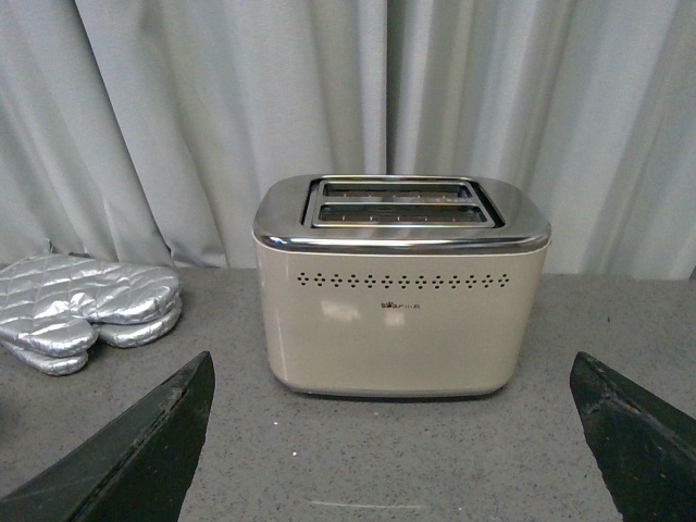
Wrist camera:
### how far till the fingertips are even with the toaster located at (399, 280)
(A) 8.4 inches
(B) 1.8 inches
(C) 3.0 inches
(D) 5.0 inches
A

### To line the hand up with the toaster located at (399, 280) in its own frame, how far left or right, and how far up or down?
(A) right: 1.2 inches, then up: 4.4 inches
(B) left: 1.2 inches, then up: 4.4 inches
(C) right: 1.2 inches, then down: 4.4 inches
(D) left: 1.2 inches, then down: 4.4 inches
C

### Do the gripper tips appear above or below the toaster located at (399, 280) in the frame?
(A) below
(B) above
A

